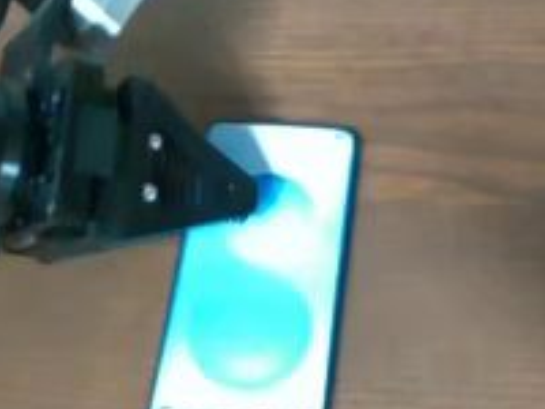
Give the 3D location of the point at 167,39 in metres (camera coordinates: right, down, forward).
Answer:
(-0.057, -0.092, 0.492)

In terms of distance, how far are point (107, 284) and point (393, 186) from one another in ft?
0.472

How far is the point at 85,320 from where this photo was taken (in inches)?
16.70

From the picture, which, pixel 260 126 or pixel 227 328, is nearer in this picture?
pixel 227 328

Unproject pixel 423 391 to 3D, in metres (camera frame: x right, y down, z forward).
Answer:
(0.064, 0.078, 0.370)

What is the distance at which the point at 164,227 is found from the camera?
0.365 meters

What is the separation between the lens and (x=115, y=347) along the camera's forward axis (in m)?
0.414

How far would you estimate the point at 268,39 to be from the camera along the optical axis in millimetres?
476

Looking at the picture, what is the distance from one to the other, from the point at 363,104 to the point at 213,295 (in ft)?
0.401

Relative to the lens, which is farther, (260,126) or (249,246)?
(260,126)

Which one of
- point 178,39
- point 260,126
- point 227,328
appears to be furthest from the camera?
point 178,39

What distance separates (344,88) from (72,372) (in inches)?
7.47

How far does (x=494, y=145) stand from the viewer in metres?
0.413

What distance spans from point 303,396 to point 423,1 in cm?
21.9

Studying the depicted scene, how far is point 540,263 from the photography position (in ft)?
1.251

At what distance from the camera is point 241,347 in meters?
0.389

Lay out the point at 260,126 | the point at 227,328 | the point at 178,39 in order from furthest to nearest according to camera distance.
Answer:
the point at 178,39, the point at 260,126, the point at 227,328

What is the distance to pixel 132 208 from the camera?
0.345 m

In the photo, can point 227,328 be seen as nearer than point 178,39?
Yes

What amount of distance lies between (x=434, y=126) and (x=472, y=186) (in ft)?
0.125

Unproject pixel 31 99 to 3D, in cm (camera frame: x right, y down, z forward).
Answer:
(-8.6, -3.8, 32.2)

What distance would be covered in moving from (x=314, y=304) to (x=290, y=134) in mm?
90

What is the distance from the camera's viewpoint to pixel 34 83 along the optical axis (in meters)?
0.328
